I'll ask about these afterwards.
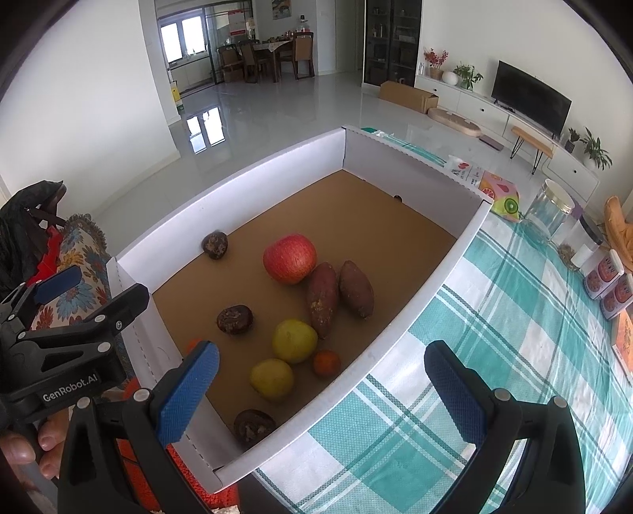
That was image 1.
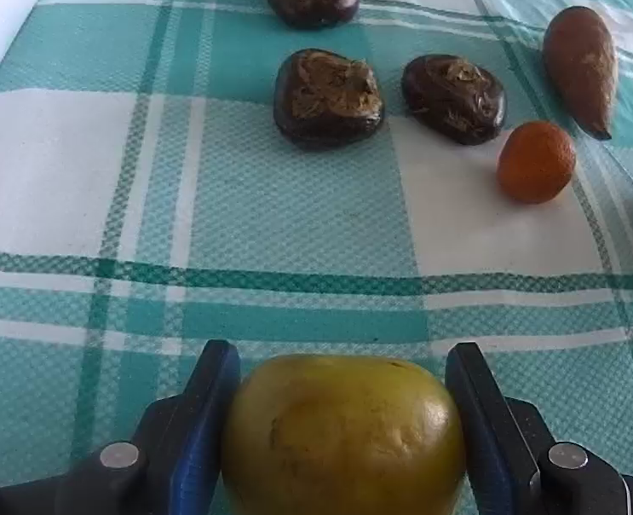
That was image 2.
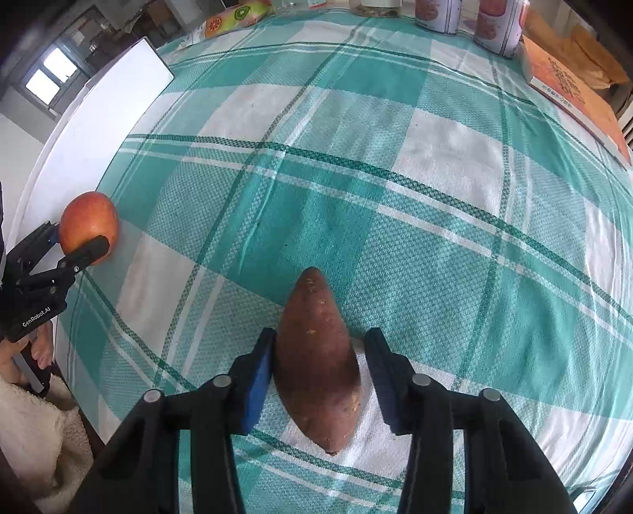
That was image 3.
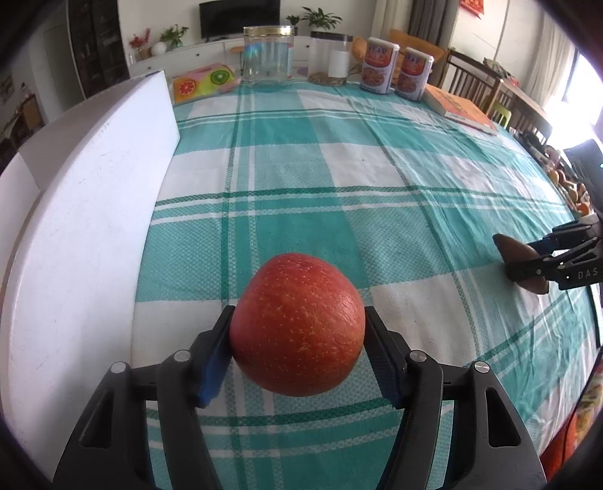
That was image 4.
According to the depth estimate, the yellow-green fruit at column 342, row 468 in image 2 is 84 millimeters from the camera.
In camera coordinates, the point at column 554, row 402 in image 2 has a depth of 146 millimeters.
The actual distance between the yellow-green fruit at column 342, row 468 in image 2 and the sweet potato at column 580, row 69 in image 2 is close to 217 millimeters.
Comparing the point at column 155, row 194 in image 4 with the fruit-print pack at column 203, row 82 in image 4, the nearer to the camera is the point at column 155, row 194 in image 4.
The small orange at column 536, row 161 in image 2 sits 176 millimeters from the camera.
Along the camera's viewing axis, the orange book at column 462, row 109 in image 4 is 364 millimeters out.
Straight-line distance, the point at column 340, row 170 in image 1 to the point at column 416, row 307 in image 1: 370 millimeters.
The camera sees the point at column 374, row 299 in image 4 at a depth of 150 millimeters.
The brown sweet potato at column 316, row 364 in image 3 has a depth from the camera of 100 millimeters.
